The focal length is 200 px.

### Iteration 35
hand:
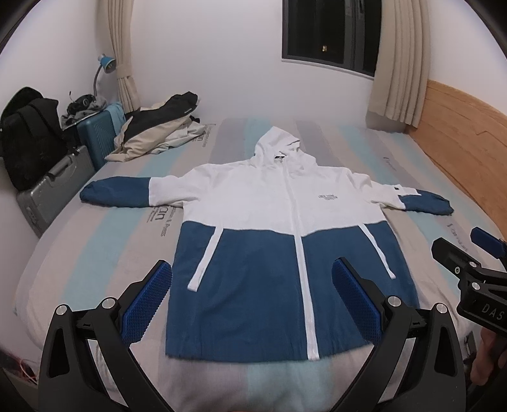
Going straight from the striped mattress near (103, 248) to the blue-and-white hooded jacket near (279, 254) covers 0.436 meters.
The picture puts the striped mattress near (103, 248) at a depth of 0.388 meters.
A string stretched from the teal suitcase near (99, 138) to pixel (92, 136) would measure 0.052 meters.
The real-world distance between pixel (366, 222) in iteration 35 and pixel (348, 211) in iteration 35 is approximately 0.060 meters.
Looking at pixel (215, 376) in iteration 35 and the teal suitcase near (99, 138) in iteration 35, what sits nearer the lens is pixel (215, 376) in iteration 35.

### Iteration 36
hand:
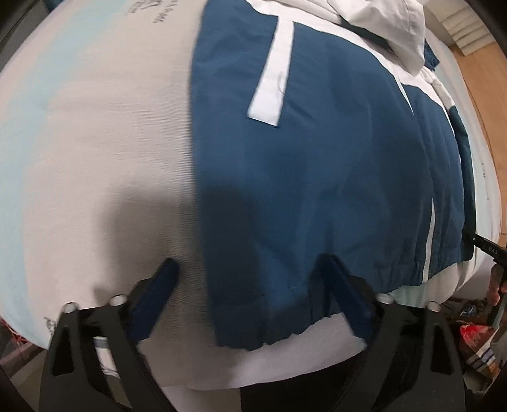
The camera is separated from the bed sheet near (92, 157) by 0.111 meters.
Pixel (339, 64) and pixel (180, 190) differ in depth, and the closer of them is pixel (180, 190).
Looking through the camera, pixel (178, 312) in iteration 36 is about 0.115 meters away.
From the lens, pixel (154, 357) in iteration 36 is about 0.107 meters away.
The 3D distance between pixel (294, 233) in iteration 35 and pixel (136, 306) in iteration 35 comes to 0.405 meters.
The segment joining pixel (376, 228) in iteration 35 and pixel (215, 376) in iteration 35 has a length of 0.486 meters.
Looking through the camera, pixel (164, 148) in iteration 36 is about 0.121 meters away.
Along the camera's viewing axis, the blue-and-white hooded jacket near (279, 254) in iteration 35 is 0.392 meters out.
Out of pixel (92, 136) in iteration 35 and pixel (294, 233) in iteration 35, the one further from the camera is pixel (92, 136) in iteration 35.
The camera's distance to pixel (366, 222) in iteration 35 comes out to 0.465 meters.
